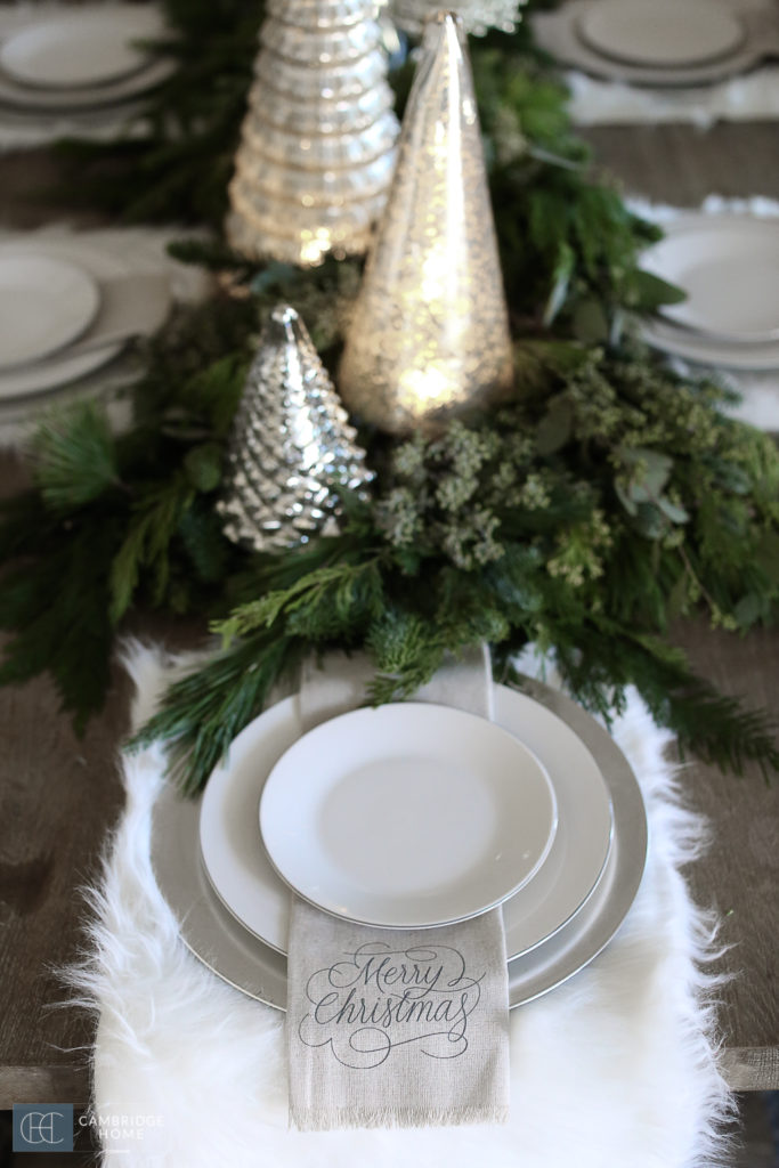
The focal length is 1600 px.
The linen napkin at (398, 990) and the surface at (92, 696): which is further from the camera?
surface at (92, 696)
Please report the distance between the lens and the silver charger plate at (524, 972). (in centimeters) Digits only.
102.8
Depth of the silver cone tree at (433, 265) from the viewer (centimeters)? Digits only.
127.9
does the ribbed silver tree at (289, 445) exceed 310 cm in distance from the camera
nope
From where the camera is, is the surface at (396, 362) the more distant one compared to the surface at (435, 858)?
yep
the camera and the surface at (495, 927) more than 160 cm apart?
nope
